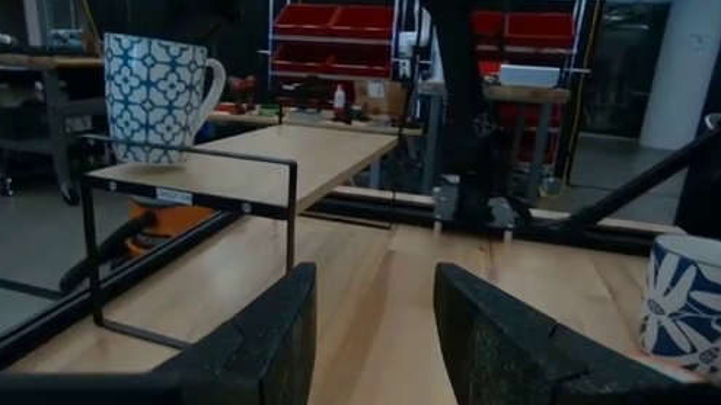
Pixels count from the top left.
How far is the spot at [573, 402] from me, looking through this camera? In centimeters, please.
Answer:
From the viewpoint of this photo, the spot at [573, 402] is 5.6 cm away.
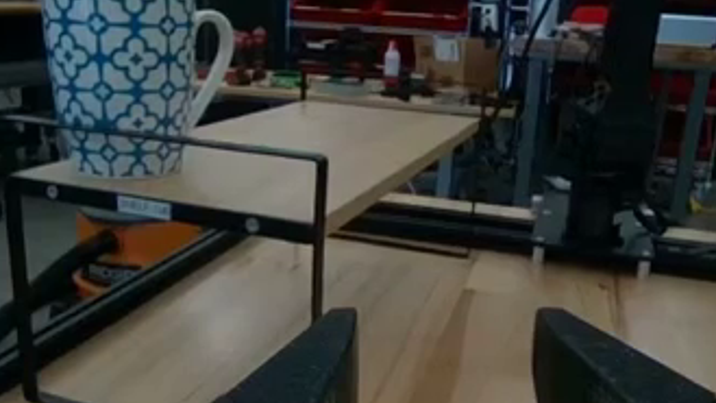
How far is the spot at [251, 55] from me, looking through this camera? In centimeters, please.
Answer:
From the viewpoint of this photo, the spot at [251, 55] is 320.8 cm away.
